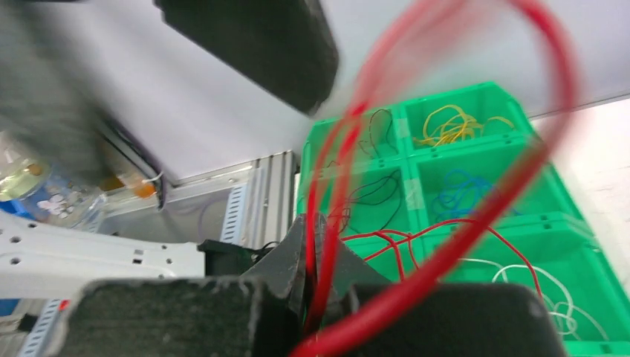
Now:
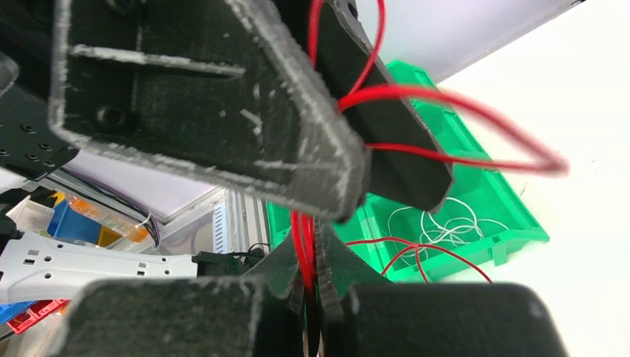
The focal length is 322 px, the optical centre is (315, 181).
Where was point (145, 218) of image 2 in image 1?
[156, 175]
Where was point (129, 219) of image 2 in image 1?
[138, 172]
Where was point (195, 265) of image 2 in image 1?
[202, 254]
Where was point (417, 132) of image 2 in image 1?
moved
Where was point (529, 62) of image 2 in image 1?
out of view
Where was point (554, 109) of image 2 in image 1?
out of view
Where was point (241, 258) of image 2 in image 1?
[252, 255]
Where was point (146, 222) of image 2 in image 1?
[156, 179]
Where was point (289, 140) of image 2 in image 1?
moved
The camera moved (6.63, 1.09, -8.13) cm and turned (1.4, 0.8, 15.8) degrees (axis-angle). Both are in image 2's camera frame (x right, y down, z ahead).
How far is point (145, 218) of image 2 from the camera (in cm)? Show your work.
Same point in image 1: (156, 175)
Lens distortion: small
Corrected for the turn = (156, 175) rotated by (-1.4, -0.8, -15.8) degrees = (156, 227)
Disparity in x = 156 − 145 = 11 px
Pixels from centre = 156 − 315 = -159 px
Depth = (focal length × move right − pixels from centre × move ahead) ÷ disparity = (322 × 6.63 − (-159) × (-8.13)) ÷ 11 = (2134.86 − 1292.67) ÷ 11 = 842.19 ÷ 11 = 76.6 cm
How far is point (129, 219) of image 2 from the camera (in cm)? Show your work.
Same point in image 1: (138, 172)
Lens distortion: small
Corrected for the turn = (138, 172) rotated by (-1.4, -0.8, -15.8) degrees = (137, 229)
Disparity in y = 229 − 219 = 10 px
Pixels from centre = 229 − 181 = 48 px
Depth = (focal length × move down − pixels from centre × move ahead) ÷ disparity = (322 × 1.09 − 48 × (-8.13)) ÷ 10 = (350.98 − (-390.24)) ÷ 10 = 741.22 ÷ 10 = 74.1 cm
